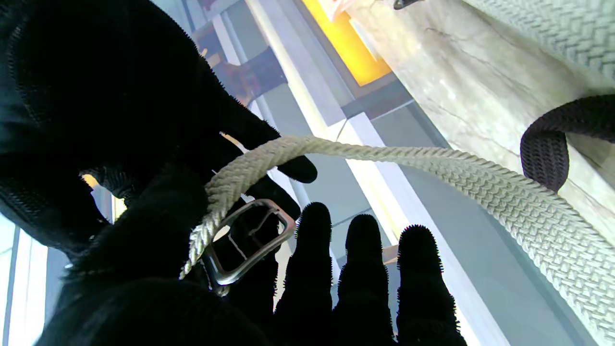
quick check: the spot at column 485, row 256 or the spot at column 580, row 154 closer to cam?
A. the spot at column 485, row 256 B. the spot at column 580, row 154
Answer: B
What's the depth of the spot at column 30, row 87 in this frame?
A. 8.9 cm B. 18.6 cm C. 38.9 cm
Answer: A
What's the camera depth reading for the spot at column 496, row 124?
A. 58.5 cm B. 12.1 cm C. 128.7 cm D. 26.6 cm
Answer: D
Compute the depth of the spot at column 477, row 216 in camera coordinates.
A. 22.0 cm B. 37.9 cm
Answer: B
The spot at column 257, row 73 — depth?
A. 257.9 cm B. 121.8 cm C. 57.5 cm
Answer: C
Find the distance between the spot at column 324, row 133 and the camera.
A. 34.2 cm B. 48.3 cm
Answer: B
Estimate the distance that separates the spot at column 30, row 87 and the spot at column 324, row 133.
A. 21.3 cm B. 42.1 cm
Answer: B
